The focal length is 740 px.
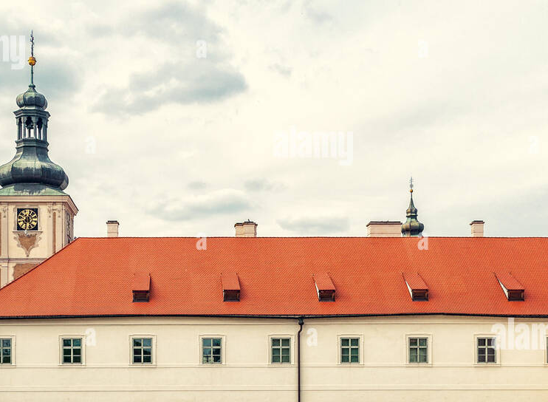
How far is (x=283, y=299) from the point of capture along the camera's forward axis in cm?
2986

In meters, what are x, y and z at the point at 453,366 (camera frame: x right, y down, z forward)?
(7.04, 6.49, 28.87)

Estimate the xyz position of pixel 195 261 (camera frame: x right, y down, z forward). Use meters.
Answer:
(-3.33, 2.59, 31.71)

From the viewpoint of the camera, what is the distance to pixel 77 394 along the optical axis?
29080 millimetres

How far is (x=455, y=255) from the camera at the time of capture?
32.0m

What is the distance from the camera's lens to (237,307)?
96.9 feet

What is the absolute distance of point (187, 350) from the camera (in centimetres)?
2919

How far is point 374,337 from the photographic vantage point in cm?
2913

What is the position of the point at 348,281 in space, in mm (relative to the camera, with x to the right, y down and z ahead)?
(3126, 3335, 30683)

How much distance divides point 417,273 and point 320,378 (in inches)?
238

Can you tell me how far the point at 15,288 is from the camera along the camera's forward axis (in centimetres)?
3057

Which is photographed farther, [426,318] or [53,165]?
[53,165]

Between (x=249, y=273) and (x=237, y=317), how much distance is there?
8.17 feet

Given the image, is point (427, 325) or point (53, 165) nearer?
point (427, 325)

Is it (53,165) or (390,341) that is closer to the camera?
(390,341)

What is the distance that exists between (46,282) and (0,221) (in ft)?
59.7

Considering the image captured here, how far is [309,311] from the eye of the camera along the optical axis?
29.3m

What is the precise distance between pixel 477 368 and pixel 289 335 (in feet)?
24.6

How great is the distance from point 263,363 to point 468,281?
9153 millimetres

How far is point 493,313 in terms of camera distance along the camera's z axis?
2901cm

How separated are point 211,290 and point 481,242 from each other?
1225 centimetres
